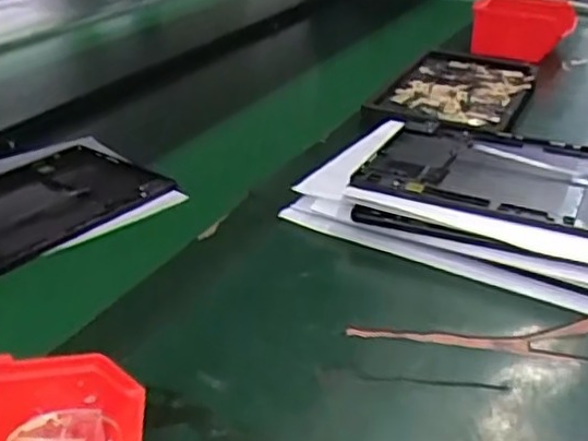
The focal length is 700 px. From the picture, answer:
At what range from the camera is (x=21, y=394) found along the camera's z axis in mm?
343

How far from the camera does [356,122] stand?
2.429 feet

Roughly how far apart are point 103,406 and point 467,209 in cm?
30.9

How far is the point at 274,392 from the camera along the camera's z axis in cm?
41.1

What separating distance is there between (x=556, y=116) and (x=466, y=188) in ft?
1.133

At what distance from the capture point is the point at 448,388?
409 mm

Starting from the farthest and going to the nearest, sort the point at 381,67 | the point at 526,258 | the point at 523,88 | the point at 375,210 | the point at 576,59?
the point at 381,67 > the point at 576,59 > the point at 523,88 > the point at 375,210 > the point at 526,258

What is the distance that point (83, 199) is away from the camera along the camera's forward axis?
25.36 inches

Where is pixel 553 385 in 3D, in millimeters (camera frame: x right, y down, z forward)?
(156, 99, 413)

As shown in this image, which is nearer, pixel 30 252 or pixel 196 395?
pixel 196 395

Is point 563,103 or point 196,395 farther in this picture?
point 563,103

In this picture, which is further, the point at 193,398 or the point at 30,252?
the point at 30,252

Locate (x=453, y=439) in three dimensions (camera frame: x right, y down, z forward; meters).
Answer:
(0.087, 0.119, 0.377)

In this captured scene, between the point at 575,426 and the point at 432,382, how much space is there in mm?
83

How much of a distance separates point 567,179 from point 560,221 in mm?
74

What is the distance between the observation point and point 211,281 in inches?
20.18

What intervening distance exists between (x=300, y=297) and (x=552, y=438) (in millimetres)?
196

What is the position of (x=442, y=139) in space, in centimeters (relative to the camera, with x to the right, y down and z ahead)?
(14.0, -7.6, 65.3)

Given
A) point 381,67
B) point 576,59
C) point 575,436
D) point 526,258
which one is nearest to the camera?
point 575,436

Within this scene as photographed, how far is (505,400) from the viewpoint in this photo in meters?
0.399

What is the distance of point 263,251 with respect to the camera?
55.1 centimetres

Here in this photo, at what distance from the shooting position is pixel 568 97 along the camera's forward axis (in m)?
0.865

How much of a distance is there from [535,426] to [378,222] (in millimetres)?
212
